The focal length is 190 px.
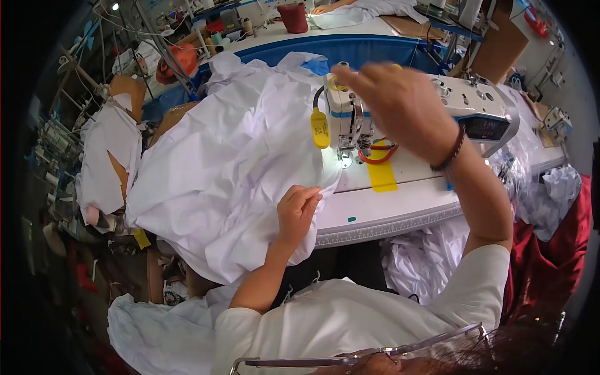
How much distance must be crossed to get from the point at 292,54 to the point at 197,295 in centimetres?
100.3

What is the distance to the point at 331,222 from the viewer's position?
0.419 m

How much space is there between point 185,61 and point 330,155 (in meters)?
0.917

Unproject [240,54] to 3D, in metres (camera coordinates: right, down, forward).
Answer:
(-0.361, -0.648, 0.731)

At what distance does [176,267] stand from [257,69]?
88.5 cm

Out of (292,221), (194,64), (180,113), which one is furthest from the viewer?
(194,64)

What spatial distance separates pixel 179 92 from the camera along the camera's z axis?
2.625ft

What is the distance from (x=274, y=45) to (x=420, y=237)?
1.068 meters

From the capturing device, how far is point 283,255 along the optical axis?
1.142ft

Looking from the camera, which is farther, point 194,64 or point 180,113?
point 194,64

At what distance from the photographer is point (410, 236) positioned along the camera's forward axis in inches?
25.28

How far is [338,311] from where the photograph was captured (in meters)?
0.250

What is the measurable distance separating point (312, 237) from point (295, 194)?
0.109 meters

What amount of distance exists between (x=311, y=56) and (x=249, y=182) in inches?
23.15

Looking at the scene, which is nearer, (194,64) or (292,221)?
(292,221)

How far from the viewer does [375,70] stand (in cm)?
14.1

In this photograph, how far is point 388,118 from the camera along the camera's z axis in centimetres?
14.7

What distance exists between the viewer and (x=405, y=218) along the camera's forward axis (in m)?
0.412

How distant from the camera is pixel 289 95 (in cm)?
55.9

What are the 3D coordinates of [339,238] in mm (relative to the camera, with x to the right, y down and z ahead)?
(57, 116, 415)

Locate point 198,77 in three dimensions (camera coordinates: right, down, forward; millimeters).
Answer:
(-597, -559, 746)

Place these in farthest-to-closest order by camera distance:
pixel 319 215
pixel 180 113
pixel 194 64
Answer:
pixel 194 64 > pixel 180 113 > pixel 319 215

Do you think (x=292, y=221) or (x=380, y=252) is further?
(x=380, y=252)
